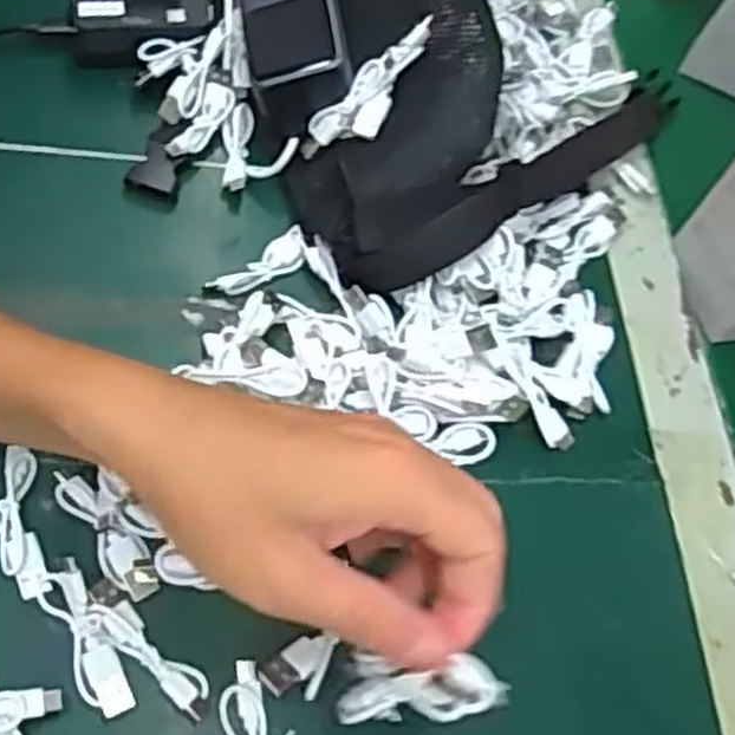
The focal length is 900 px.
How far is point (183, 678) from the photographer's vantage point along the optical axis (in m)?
0.371

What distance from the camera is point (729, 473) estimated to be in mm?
481

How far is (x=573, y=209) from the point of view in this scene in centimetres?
52.8

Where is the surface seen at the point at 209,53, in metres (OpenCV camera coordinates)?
(-0.091, -0.180, 0.495)

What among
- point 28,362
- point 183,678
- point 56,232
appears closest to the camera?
point 28,362

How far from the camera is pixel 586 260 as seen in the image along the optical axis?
1.703ft

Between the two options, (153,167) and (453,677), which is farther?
(153,167)

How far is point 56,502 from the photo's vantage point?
39.1 centimetres

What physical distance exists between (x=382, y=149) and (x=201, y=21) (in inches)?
5.42

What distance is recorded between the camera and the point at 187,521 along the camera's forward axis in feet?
1.001

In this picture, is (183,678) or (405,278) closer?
(183,678)

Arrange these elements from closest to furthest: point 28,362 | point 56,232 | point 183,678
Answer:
1. point 28,362
2. point 183,678
3. point 56,232

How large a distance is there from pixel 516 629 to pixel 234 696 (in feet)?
0.430

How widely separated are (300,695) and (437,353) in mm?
164

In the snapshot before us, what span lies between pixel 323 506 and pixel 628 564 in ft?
0.651

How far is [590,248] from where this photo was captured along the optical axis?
52.3 cm

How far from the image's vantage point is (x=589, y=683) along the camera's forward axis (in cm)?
42.6

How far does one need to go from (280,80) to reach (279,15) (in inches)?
1.81

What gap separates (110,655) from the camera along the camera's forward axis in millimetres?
367

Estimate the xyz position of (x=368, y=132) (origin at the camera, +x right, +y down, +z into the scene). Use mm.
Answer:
(-1, -127, 484)

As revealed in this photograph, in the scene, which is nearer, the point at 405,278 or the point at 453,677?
the point at 453,677

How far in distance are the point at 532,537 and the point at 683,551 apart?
0.069 m

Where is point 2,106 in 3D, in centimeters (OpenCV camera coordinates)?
(-20.9, -15.0, 48.1)
